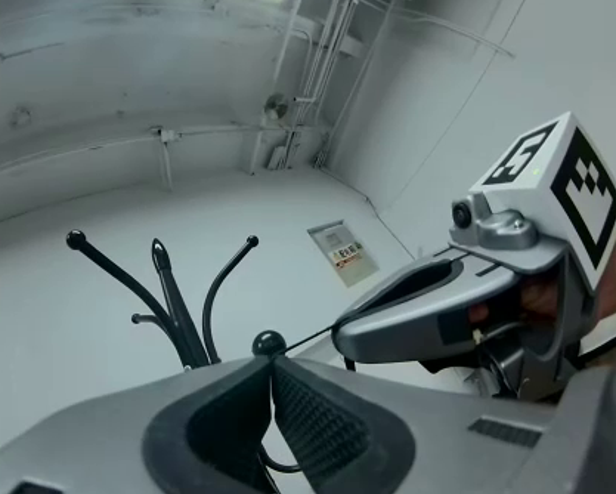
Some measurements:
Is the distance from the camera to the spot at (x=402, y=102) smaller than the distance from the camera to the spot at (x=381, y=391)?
No

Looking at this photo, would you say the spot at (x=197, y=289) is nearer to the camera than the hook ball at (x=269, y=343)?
No

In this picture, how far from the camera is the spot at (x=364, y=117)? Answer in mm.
Around 2075 mm

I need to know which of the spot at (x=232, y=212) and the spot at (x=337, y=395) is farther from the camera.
The spot at (x=232, y=212)

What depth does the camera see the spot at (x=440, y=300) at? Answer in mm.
Around 104 mm

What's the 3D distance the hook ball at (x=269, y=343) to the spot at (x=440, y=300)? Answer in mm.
Around 103 mm

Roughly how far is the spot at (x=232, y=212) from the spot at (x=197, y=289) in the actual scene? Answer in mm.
Around 676 mm

